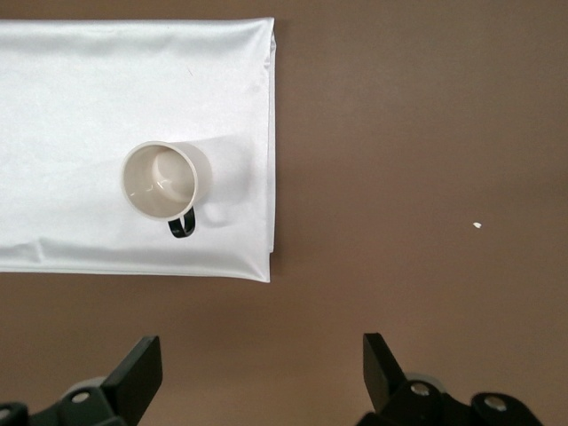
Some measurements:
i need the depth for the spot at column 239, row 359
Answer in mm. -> 551 millimeters
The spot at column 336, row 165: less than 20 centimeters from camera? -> no
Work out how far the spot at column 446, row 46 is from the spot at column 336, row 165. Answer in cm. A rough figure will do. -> 20 centimeters
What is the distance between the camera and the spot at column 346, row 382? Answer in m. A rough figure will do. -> 0.55 meters
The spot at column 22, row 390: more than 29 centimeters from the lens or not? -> yes
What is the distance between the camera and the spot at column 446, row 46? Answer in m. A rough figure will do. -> 0.43 meters
